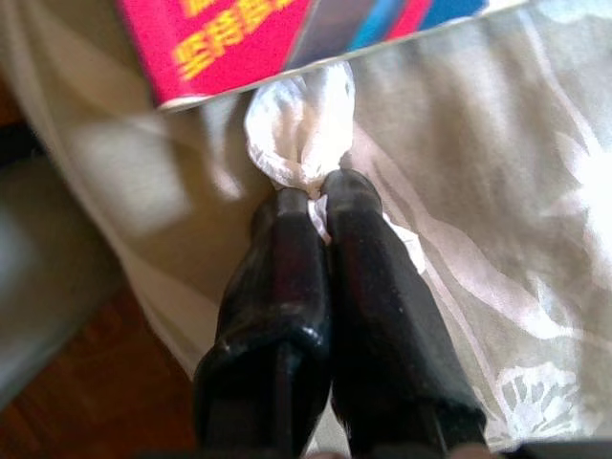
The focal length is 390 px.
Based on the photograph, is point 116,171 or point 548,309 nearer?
point 116,171

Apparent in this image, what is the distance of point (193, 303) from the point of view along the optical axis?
0.321 feet

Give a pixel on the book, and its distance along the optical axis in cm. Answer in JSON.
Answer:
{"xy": [278, 39], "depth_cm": 6.5}

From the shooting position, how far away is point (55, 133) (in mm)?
82

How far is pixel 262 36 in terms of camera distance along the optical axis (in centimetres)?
6.5

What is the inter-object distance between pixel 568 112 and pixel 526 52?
0.064 feet

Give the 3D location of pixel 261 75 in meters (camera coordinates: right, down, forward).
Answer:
(-0.008, -0.026, 0.067)

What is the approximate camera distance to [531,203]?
103 millimetres

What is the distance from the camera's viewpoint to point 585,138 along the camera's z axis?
0.100m

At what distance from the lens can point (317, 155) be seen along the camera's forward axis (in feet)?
0.302

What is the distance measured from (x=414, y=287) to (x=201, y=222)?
0.171 ft

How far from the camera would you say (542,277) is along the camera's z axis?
4.40 inches

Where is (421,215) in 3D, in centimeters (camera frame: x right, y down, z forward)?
(3.1, -0.2, 10.4)

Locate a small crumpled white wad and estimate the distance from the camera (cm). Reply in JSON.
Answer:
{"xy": [298, 125], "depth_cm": 9.2}

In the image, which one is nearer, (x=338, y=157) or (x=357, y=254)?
(x=357, y=254)

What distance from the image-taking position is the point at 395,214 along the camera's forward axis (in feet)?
0.336

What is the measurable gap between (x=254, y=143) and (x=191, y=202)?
0.79 inches

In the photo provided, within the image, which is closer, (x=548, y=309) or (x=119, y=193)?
(x=119, y=193)
